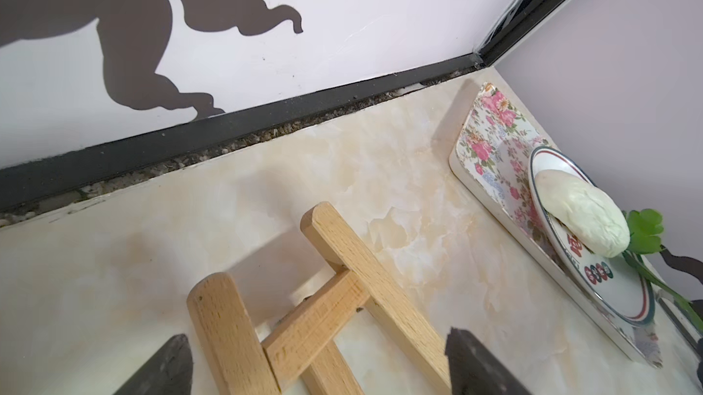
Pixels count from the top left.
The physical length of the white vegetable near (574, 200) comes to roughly 4.9 inches.
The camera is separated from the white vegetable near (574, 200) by 13.9 inches.
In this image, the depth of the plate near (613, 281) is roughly 15.2 inches.
